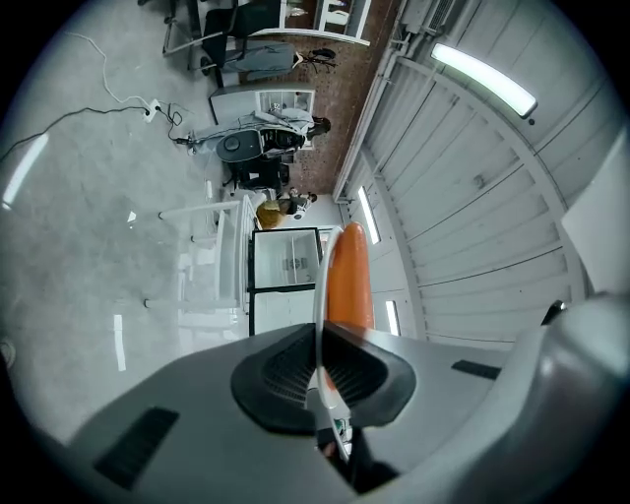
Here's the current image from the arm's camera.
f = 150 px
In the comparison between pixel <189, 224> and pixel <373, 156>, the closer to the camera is pixel <189, 224>.
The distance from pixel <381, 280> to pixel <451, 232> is 1.87 meters.
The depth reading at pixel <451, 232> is 1.44 meters.
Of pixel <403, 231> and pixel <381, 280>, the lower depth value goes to pixel <403, 231>.
